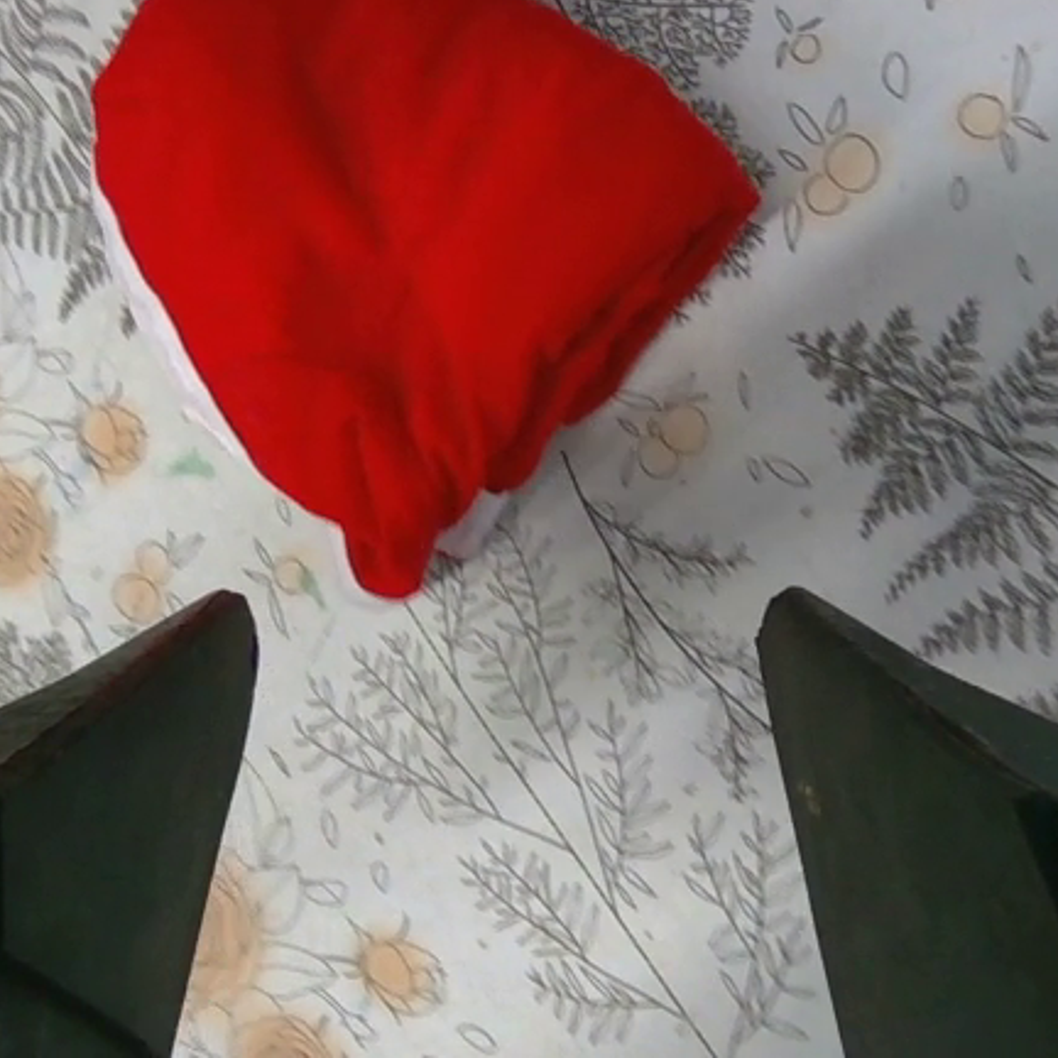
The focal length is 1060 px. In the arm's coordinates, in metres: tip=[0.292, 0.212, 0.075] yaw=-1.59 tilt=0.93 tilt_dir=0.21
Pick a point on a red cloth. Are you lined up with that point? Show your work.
Red cloth: at (434, 202)
Spot straight below the gripper: (610, 578)
Gap right in the picture: about -0.021 m
Gap up in the picture: about 0.068 m
Picture right, in the arm's axes = (cos(yaw), sin(yaw)) = (cos(-1.59), sin(-1.59)) = (-0.019, -1.000)
Picture up, in the arm's axes = (-sin(yaw), cos(yaw)) = (1.000, -0.019)
Move = gap right * picture right + gap up * picture up = -0.021 * (-0.019, -1.000) + 0.068 * (1.000, -0.019) = (0.068, 0.020) m
Goal = tip + move = (0.292, 0.212) + (0.068, 0.020) = (0.360, 0.232) m
Distance to move = sqrt(0.068^2 + 0.020^2) = 0.071 m
Lined up (within 0.02 m)? 0.071 >= 0.02, so no
